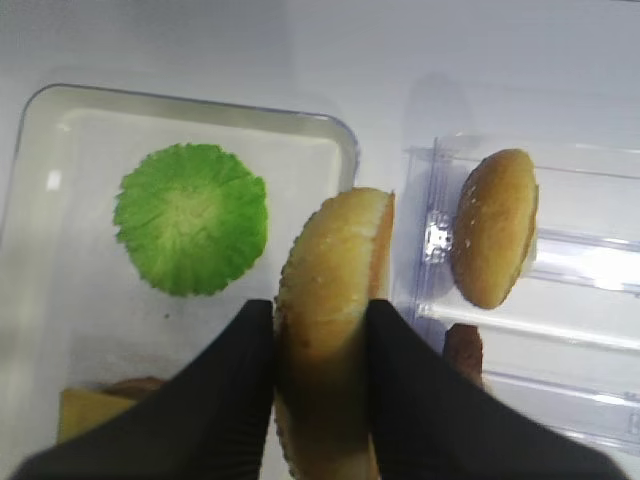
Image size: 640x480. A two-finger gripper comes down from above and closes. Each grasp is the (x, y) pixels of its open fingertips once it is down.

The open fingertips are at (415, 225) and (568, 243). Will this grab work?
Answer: Yes

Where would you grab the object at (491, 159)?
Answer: [[438, 216], [543, 240]]

